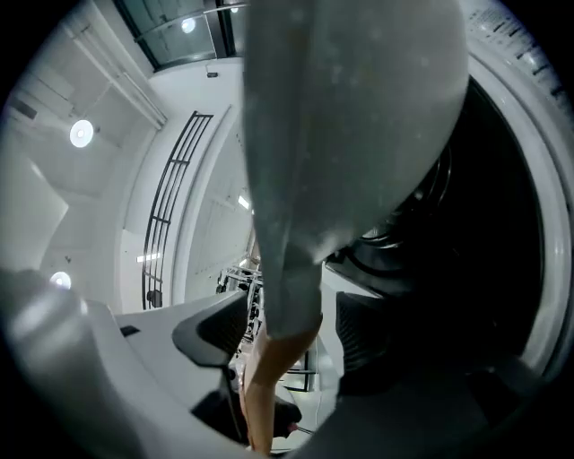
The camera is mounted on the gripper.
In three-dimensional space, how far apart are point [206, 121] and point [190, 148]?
0.74 meters.

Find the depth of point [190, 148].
2.25 meters.

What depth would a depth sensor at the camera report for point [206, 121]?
2.28 meters.

